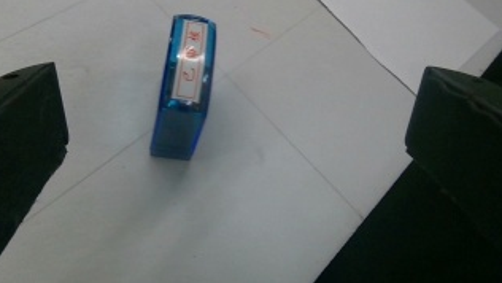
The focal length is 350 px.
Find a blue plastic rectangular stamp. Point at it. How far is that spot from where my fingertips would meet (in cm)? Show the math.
Where the fingertips would meet: at (228, 93), depth: about 10.8 cm
Blue plastic rectangular stamp: at (191, 56), depth: about 13.5 cm
Ahead = object depth - fingertip depth = 13.5 - 10.8 = 2.7 cm
Right of the fingertips: about -1.3 cm
Down from the fingertips: about -1.6 cm
Total distance = sqrt(ahead^2 + right^2 + down^2) = sqrt(2.7^2 + (-1.3)^2 + (-1.6)^2) = 3.4 cm
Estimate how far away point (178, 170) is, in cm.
17.2
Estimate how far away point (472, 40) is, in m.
0.25
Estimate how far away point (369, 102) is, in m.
0.21
